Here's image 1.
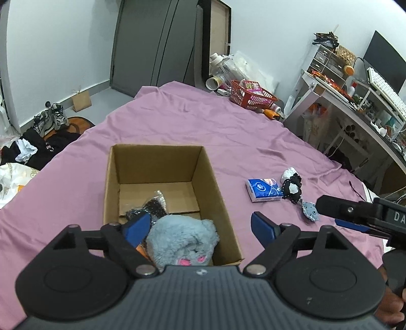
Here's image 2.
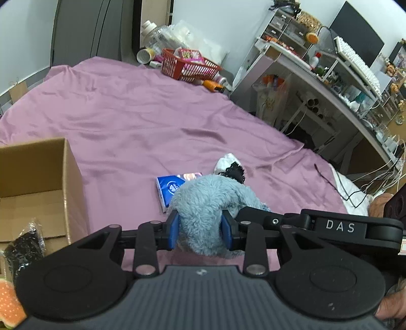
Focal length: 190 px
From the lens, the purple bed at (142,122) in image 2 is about 35.4 cm away.
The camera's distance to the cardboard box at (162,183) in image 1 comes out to 35.8 cm.
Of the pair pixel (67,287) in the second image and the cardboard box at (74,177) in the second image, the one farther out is the cardboard box at (74,177) in the second image.
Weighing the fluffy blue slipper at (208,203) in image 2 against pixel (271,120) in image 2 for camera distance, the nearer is the fluffy blue slipper at (208,203) in image 2.
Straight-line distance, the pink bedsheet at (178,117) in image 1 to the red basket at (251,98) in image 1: 34.8 cm.
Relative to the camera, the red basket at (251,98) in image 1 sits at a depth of 69.8 cm.
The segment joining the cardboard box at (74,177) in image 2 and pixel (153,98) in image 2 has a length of 30.6 cm.
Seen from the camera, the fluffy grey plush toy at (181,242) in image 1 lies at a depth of 21.4 cm.
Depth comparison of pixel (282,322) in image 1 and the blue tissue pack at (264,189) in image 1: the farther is the blue tissue pack at (264,189) in image 1.
